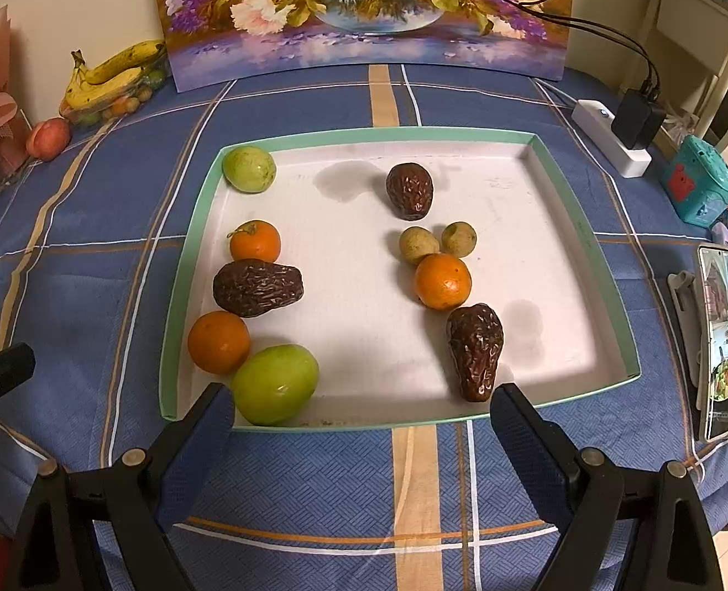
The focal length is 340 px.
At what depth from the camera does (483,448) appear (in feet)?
0.565

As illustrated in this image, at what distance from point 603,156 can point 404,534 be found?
415 mm

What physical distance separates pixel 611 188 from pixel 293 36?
1.404ft

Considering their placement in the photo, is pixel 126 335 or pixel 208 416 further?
pixel 126 335

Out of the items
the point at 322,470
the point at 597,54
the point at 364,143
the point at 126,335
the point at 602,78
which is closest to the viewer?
the point at 322,470

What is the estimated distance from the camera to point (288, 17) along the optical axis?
325 mm

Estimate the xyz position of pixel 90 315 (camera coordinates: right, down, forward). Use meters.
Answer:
(-0.233, 0.017, 0.220)

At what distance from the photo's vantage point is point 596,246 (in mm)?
207

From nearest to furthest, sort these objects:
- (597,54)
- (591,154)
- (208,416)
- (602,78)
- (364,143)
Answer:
(208,416) → (364,143) → (591,154) → (597,54) → (602,78)

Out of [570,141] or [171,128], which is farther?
[171,128]

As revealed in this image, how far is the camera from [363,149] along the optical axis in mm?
269

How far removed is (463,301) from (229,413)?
147 millimetres

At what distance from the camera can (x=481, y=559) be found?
0.138 m

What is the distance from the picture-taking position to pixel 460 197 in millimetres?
259

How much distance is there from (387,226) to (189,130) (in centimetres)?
27.7

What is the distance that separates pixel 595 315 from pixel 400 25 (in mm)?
412

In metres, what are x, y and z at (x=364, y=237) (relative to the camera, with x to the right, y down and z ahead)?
(0.000, -0.042, 0.241)

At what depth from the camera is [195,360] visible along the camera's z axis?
0.180m

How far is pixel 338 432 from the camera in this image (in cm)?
18.0

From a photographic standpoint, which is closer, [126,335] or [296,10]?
[126,335]

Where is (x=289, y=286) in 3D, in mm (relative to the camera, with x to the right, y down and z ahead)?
(-44, -5, 200)

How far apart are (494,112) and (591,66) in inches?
13.97

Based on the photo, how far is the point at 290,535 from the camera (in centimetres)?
14.9
